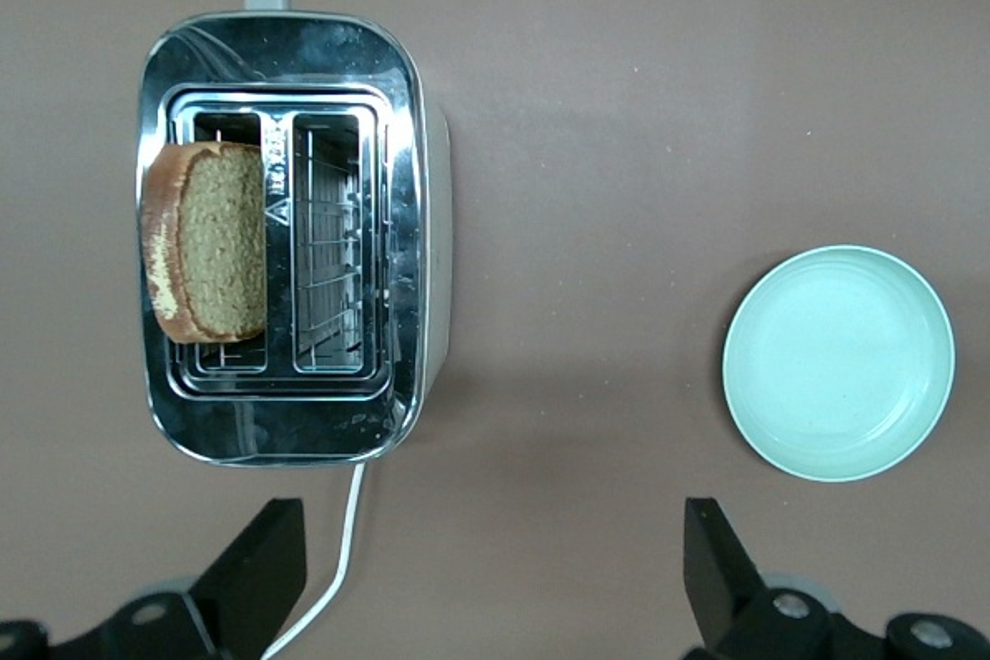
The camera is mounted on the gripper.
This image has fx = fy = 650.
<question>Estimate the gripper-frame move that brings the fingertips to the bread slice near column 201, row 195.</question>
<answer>0.156 m left, 0.085 m up, 0.159 m forward</answer>
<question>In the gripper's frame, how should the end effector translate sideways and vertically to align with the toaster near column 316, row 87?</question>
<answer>0.106 m left, 0.142 m up</answer>
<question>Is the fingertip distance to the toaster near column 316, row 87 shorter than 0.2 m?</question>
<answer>no</answer>
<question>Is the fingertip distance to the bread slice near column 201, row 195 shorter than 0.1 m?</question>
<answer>no</answer>
